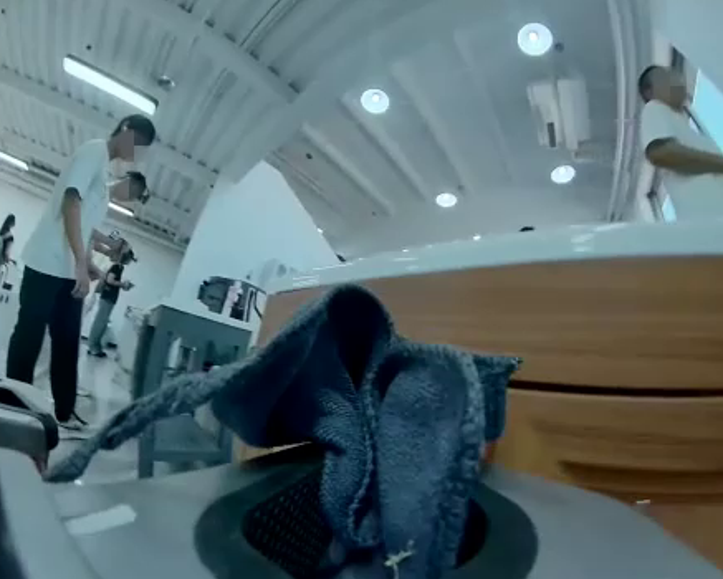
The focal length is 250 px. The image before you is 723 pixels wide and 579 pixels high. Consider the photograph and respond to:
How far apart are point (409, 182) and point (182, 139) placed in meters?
6.406

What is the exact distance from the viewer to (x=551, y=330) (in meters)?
0.117

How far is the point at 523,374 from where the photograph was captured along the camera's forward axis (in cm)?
11.8

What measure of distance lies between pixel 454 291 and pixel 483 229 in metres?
7.879

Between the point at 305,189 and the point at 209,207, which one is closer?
the point at 209,207

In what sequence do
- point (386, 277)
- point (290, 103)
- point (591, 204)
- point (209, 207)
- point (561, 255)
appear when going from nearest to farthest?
1. point (561, 255)
2. point (386, 277)
3. point (290, 103)
4. point (209, 207)
5. point (591, 204)

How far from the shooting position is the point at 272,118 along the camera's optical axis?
2229 mm

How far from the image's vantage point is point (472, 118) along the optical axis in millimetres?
4971

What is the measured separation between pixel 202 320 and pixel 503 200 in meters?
7.906

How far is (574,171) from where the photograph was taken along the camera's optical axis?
14.844ft

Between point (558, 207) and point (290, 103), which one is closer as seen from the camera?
point (290, 103)

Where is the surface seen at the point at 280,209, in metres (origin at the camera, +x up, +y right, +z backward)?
(1.521, -1.513, -4.566)

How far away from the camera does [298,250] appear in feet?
15.808

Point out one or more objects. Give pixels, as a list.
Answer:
- cloth [374, 402]

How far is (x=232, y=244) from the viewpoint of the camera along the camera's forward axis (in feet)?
11.293

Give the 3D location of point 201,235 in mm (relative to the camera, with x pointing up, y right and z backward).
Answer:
(740, -2078, -2973)

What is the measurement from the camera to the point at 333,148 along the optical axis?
687.5cm

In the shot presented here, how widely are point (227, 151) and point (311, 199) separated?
599.4 centimetres
